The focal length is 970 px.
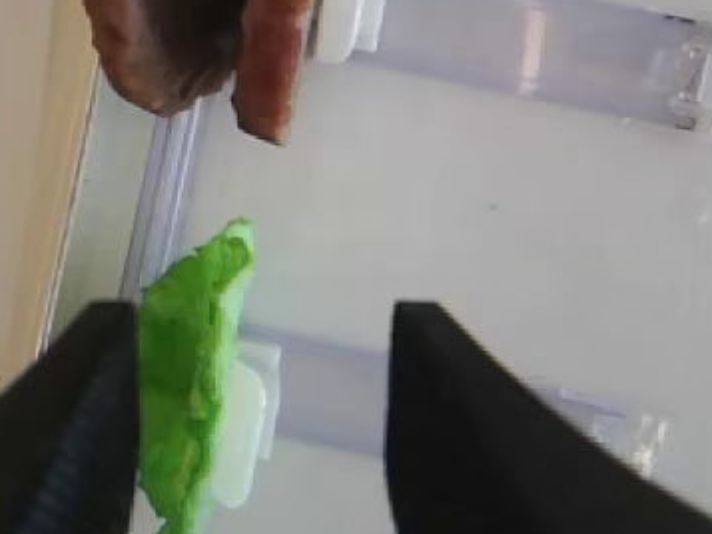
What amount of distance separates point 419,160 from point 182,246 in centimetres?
8.2

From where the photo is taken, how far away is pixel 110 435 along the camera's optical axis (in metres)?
0.102

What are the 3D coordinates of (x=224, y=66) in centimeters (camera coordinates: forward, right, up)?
(28.3, -3.9, 5.9)

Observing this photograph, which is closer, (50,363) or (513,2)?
(50,363)

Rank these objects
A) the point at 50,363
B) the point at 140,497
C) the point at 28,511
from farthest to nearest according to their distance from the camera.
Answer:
the point at 140,497 > the point at 50,363 > the point at 28,511

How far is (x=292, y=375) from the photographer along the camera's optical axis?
32.5 cm

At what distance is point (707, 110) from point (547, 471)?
25.8 cm

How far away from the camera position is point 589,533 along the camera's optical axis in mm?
74

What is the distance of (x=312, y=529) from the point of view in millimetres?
335

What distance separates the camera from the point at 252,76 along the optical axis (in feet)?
0.735

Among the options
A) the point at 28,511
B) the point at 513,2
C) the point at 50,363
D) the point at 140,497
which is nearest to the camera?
the point at 28,511

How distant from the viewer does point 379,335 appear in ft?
1.063

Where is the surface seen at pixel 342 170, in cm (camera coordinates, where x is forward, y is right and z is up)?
(31.3, -0.4, 3.1)

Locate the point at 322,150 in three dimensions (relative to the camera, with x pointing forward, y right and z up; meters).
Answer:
(0.312, -0.011, 0.038)

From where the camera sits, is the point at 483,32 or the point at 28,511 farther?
the point at 483,32

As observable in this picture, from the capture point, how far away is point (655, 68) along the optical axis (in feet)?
1.022

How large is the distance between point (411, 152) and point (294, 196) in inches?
1.59

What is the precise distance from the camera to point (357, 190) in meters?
0.315

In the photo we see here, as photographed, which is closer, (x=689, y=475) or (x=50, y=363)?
(x=50, y=363)

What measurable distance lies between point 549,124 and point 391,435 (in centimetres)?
21.3

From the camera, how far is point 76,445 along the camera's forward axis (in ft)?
0.288

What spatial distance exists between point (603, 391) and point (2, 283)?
0.651 ft

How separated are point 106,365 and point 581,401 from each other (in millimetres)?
253
